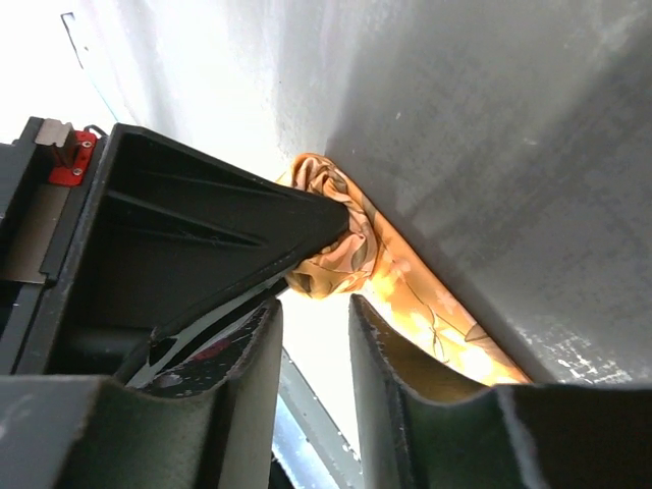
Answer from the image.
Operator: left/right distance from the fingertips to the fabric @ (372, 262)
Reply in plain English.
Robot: Measured left/right from the fingertips, the fabric sits 2.1 cm to the right.
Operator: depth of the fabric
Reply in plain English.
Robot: The photo places the fabric at a depth of 14.9 cm.
